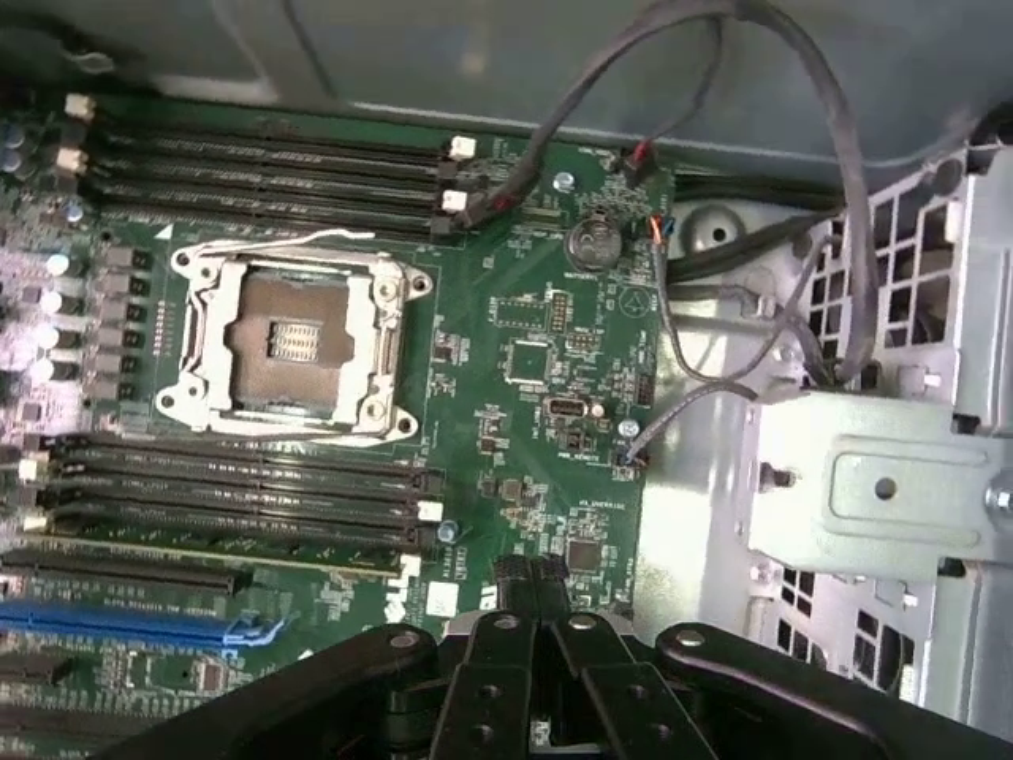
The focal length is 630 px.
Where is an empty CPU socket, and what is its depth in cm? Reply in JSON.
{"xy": [296, 341], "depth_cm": 24.4}
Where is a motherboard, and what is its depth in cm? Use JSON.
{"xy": [523, 350], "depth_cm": 24.8}
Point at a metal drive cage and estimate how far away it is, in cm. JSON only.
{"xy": [887, 475], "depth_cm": 17.0}
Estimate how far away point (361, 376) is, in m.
0.24
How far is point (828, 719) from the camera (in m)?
0.08
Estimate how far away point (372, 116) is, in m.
0.24
